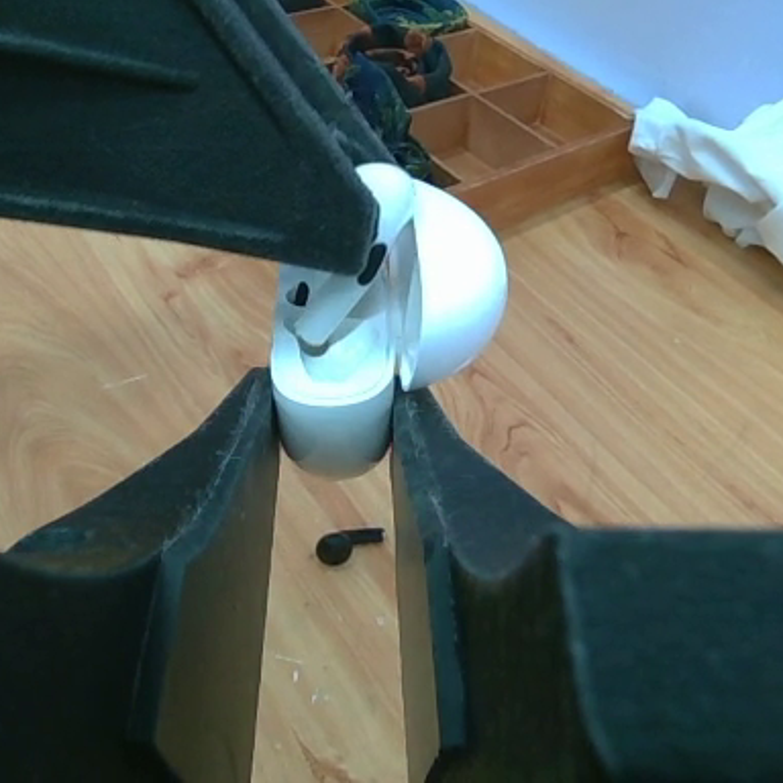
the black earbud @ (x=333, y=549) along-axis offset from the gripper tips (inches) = 2.0
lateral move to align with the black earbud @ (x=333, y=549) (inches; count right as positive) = -0.4
